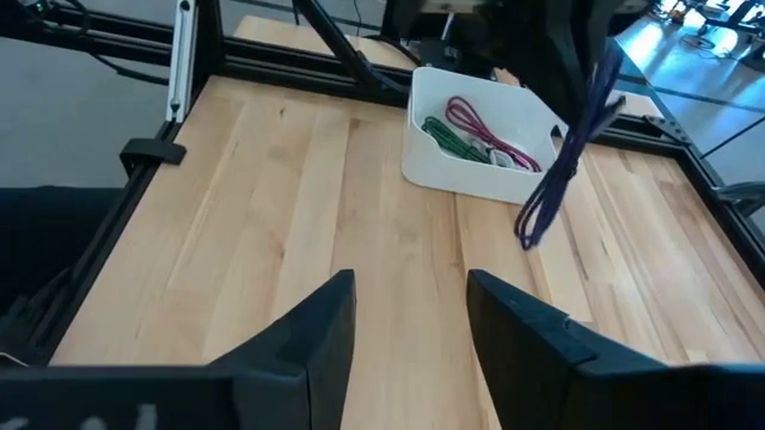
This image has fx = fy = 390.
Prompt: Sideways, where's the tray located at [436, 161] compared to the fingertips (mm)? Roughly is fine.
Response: Right by 51 millimetres.

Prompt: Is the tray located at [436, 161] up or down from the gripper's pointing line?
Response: Down.

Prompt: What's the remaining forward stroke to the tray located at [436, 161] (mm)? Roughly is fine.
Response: 333 millimetres.

